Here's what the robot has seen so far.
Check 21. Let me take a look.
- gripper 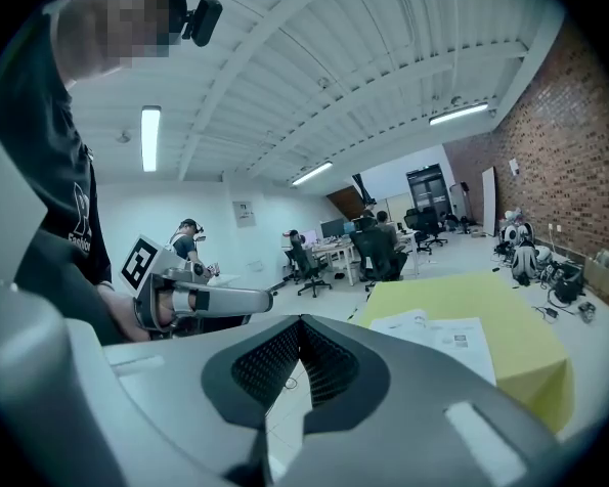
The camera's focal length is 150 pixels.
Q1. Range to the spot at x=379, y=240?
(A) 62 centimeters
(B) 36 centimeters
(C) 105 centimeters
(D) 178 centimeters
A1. D

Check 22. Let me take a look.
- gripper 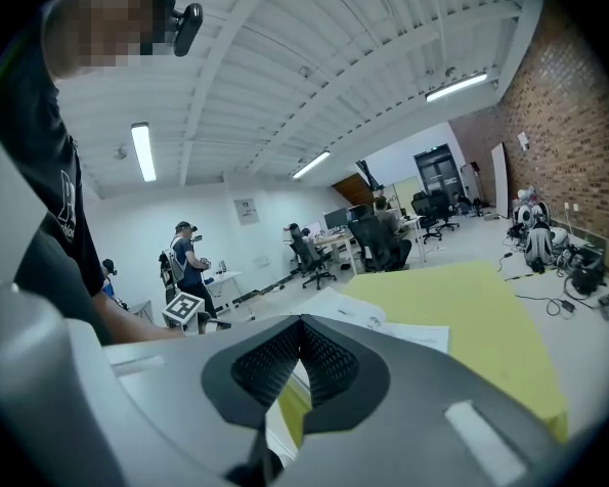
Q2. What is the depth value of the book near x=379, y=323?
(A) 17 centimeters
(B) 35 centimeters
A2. B

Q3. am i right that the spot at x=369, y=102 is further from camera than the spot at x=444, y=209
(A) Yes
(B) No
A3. B

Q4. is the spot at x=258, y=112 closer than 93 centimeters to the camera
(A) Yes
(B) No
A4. B

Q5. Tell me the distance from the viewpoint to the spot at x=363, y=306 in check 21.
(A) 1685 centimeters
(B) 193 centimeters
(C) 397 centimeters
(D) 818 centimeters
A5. B

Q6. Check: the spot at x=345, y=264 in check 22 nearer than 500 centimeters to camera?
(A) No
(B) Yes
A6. B

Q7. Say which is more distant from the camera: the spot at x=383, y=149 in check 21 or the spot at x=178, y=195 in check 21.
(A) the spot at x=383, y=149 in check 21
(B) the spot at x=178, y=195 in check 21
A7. A

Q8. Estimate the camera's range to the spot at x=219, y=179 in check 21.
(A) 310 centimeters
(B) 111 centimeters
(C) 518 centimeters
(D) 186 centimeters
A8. A

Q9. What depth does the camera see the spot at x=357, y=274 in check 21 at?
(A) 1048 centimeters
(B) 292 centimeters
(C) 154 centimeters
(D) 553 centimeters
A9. B

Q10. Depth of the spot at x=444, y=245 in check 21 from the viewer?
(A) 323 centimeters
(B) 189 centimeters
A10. A

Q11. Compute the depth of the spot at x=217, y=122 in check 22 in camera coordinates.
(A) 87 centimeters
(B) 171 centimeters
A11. B

